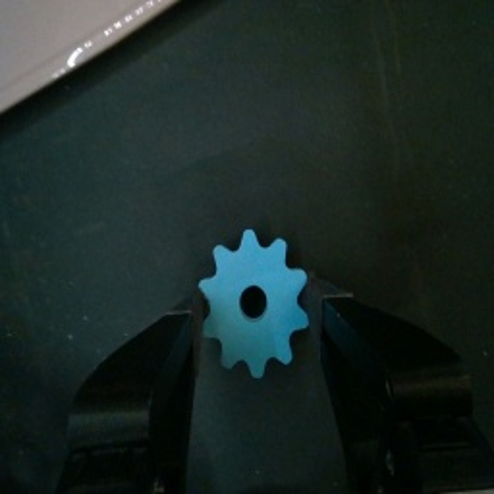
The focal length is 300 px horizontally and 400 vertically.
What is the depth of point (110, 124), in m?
0.151
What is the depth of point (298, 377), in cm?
15.7
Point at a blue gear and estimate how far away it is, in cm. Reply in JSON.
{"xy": [253, 340], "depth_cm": 13.8}
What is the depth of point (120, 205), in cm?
15.6
